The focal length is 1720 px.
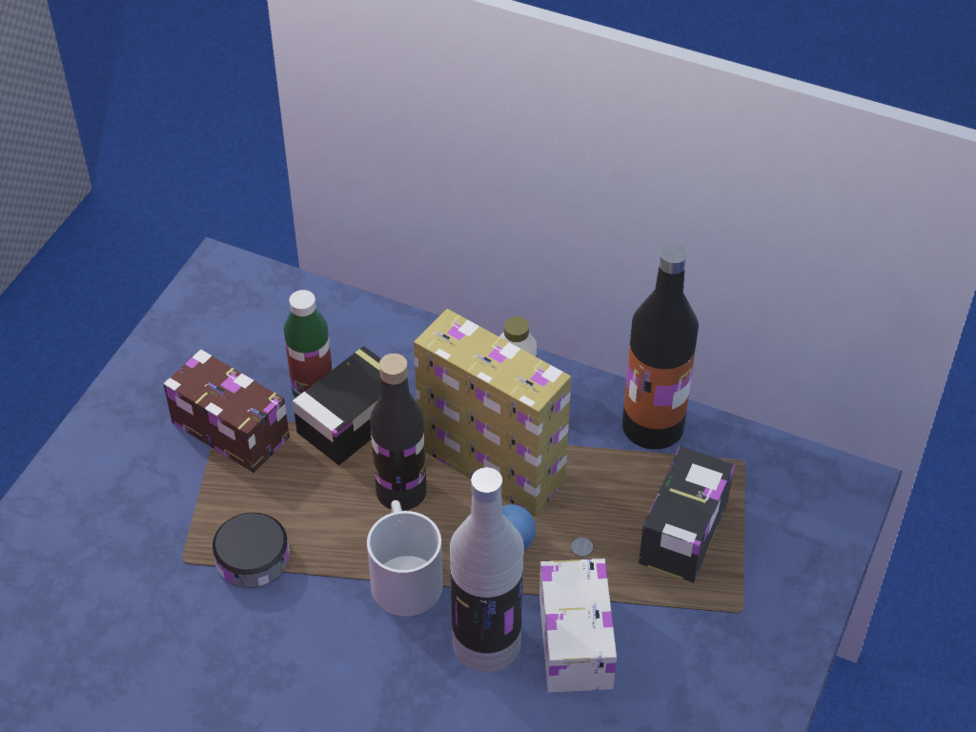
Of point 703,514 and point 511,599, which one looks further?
point 703,514

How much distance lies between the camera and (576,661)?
1816 mm

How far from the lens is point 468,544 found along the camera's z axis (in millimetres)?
1730

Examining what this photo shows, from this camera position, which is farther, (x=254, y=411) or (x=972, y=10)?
(x=972, y=10)

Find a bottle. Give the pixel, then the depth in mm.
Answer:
[486,580], 1744 mm

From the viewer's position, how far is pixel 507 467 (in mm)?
1979

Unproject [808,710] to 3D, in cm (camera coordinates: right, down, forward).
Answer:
(34.5, 37.1, 185.1)

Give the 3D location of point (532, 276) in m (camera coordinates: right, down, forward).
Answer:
(0.063, -0.128, 2.460)

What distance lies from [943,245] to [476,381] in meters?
0.623

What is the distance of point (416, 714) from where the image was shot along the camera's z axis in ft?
6.062

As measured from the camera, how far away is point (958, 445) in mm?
3098

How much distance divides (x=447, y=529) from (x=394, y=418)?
175 mm

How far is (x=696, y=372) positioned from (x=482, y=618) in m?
0.770

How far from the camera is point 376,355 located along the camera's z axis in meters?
2.092

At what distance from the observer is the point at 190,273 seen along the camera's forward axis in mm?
2271

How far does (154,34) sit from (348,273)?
1.456 meters

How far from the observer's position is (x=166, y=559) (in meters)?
1.976

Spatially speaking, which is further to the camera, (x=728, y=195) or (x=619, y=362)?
(x=619, y=362)
